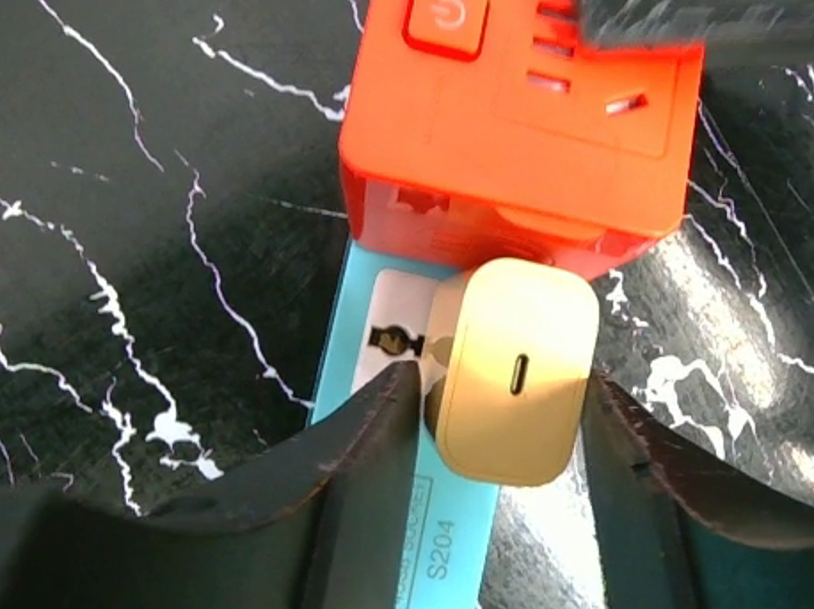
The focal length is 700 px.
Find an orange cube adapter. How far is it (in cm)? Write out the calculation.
Location: (496, 141)
Edge pixels: (362, 47), (695, 114)
Span in pixels = √((695 − 362)² + (114 − 47)²) = 340 px
True span ≈ 5.8 cm
Distance = focal length × true span / span in pixels = 700 × 5.8 / 340 = 11.9 cm
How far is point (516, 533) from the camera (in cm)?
20.6
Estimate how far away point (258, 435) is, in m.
0.188
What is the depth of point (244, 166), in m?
0.192
